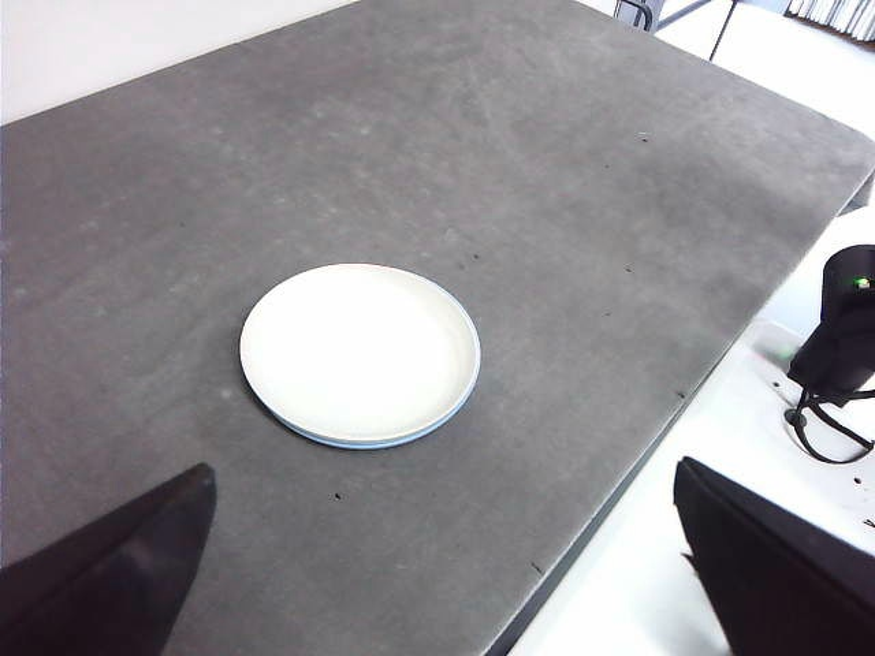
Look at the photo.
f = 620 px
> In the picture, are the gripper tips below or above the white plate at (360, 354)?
Below.
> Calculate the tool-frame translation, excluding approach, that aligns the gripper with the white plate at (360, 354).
Left by 81 mm / down by 148 mm.
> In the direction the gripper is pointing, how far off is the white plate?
Roughly 414 mm.
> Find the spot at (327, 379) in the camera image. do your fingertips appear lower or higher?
Lower.
